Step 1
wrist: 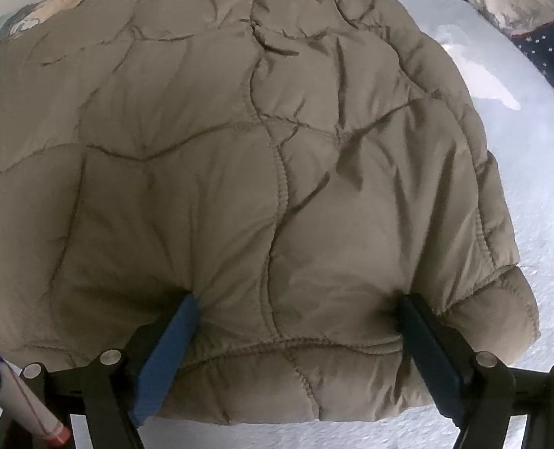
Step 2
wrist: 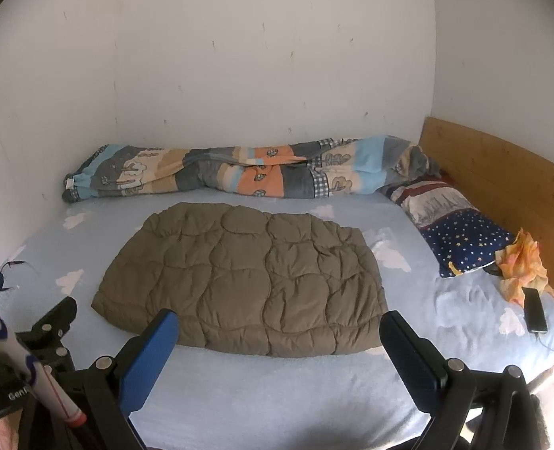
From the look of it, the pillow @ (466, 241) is 58.6 cm from the camera.
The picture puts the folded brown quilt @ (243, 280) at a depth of 37.9 cm.
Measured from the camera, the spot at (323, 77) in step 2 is 115.6 cm away.
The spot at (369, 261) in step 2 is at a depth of 45.6 cm.
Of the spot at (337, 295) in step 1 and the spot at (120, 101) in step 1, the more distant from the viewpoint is the spot at (120, 101) in step 1.
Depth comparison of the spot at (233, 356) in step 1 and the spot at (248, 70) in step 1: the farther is the spot at (248, 70) in step 1.
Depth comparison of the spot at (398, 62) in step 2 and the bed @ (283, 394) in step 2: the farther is the spot at (398, 62) in step 2.
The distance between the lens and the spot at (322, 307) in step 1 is 9.9 cm.
